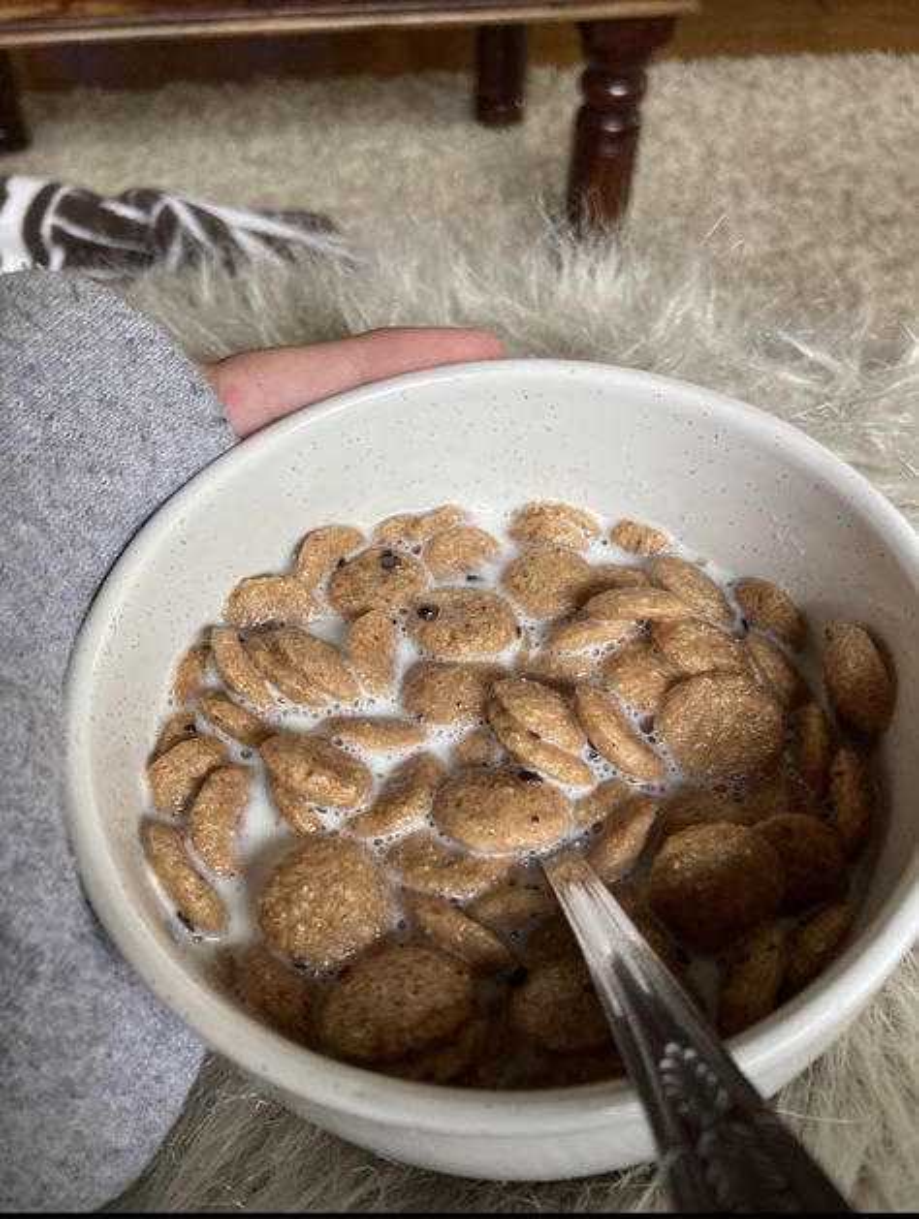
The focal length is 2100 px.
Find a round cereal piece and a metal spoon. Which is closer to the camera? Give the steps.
Round cereal piece: at (396, 1004), depth: about 37.2 cm
Metal spoon: at (687, 1070), depth: about 33.3 cm
Comparison: 33.3 < 37.2
Closer to the camera: metal spoon
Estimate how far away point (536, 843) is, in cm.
40.0
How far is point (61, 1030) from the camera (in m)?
0.375
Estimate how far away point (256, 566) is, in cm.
46.0
